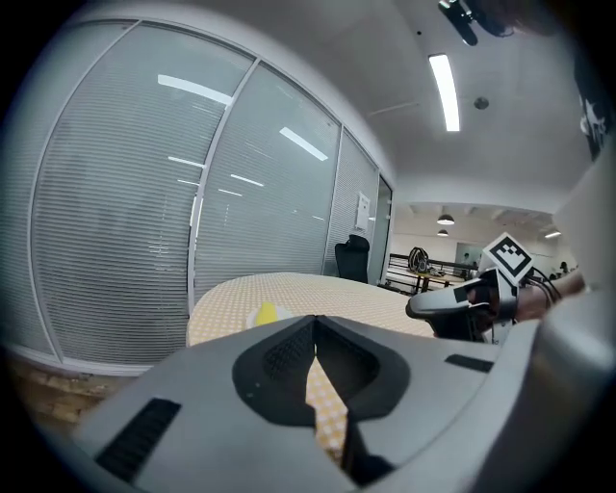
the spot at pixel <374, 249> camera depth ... 2.30 m
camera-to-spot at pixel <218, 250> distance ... 0.74 m
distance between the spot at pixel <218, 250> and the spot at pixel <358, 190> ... 1.55 m
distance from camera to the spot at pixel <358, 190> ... 1.60 m
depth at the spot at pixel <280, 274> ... 0.89 m
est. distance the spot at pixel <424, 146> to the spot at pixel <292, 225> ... 3.24 m
